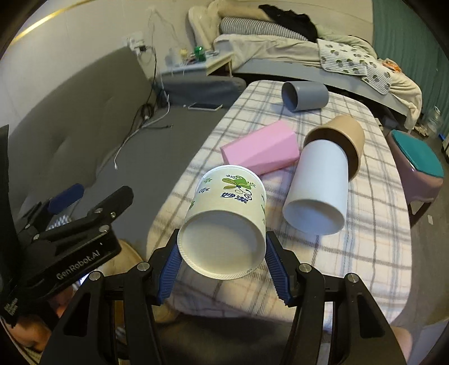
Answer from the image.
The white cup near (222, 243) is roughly 4.6 cm across.
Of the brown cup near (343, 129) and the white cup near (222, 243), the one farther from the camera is the brown cup.
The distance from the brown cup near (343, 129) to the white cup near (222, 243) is 19.8 cm.
